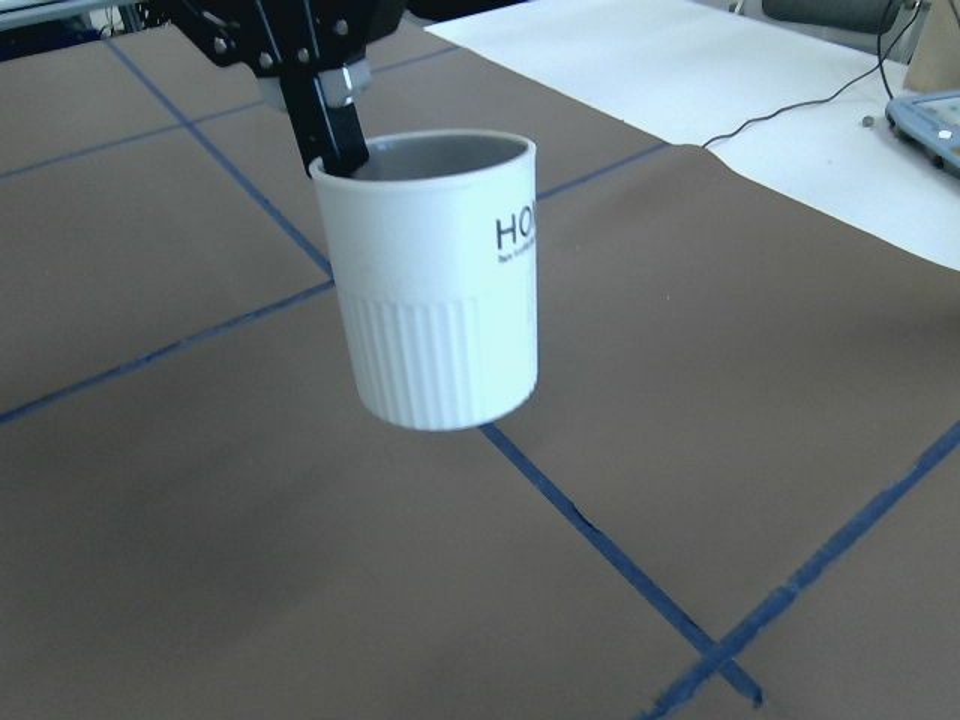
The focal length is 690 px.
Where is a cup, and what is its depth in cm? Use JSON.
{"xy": [431, 225], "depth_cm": 25.6}
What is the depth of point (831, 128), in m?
0.99
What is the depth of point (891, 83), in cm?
109.8
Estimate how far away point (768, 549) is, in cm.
38.4
